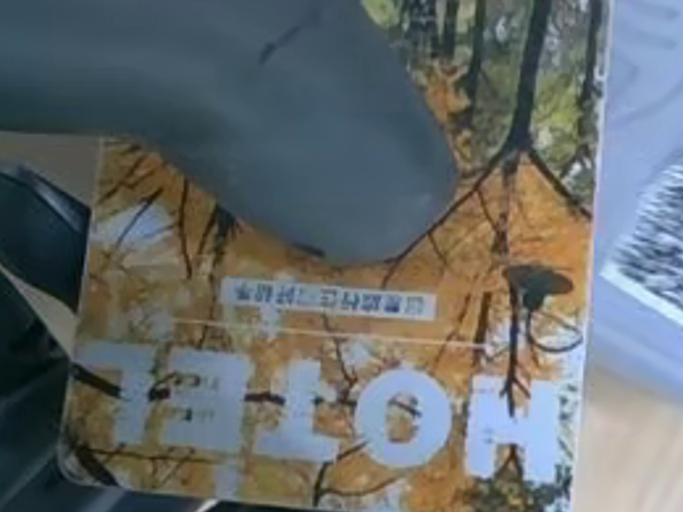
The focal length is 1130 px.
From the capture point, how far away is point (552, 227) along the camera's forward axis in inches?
4.91

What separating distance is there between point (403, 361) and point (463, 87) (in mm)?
31

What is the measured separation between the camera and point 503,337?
0.407 ft

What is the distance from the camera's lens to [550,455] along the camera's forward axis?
123 mm

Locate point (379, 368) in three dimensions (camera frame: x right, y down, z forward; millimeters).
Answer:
(4, 13, 124)

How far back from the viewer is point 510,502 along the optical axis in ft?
0.403

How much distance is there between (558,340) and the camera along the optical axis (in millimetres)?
124

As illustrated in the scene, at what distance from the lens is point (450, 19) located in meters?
0.127

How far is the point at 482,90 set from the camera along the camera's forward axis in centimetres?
12.6

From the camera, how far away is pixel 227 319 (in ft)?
0.415

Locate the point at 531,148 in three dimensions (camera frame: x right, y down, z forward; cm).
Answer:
(2.1, -1.2, 12.5)

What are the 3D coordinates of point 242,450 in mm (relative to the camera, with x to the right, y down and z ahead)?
(-11, 22, 125)

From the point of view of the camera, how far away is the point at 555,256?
0.408 feet
